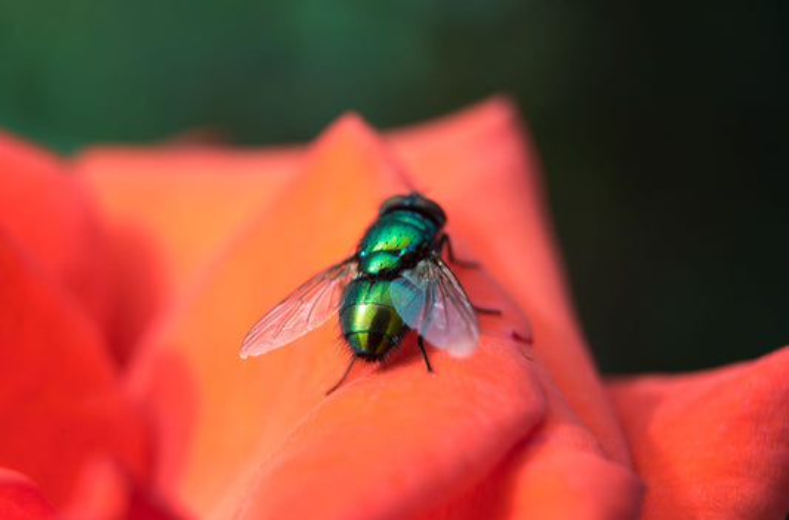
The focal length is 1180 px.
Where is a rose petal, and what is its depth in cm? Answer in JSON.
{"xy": [511, 240], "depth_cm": 6.3}
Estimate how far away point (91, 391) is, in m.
0.06
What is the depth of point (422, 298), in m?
0.05
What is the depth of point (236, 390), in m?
0.06
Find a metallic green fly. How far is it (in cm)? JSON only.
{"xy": [384, 291], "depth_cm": 5.1}
